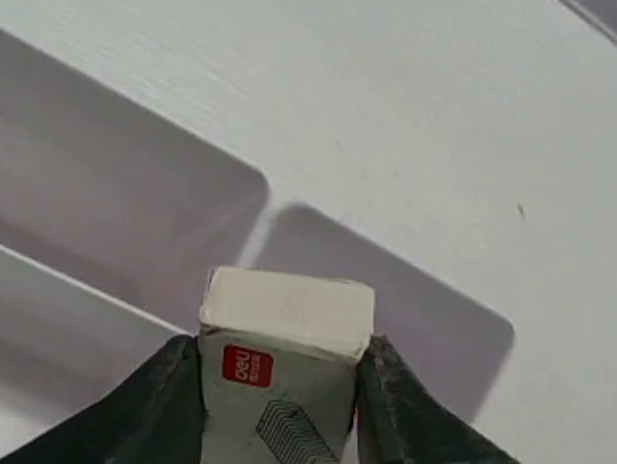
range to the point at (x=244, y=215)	241 millimeters
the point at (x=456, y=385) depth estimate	276 millimeters
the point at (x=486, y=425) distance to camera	410 millimeters
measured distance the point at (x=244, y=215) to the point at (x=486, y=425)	230 millimeters
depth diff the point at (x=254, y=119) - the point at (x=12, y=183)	111 millimeters
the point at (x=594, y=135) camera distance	519 millimeters
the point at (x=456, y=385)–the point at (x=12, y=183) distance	176 millimeters
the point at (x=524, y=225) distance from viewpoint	465 millimeters
